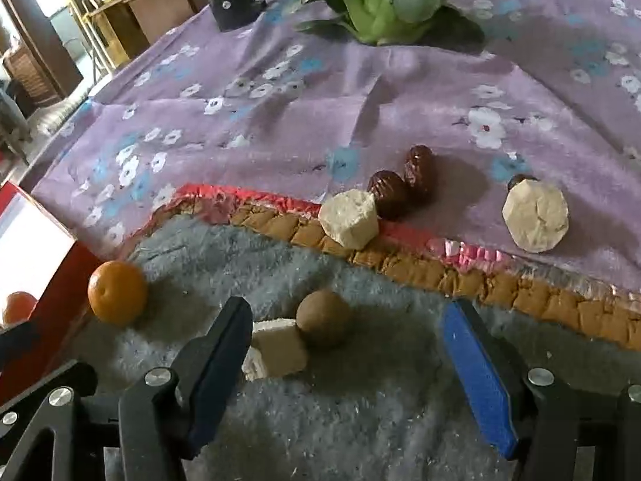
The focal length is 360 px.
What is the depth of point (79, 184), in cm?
26.4
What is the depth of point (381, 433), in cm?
11.2
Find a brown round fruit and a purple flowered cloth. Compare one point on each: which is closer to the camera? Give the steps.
Brown round fruit: pixel (325, 316), depth ≈ 12.4 cm
Purple flowered cloth: pixel (575, 89), depth ≈ 20.6 cm
Compare the depths: 12.4 < 20.6
Closer: brown round fruit
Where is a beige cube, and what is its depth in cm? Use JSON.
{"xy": [276, 353], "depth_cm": 12.0}
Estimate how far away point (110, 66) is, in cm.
166.6
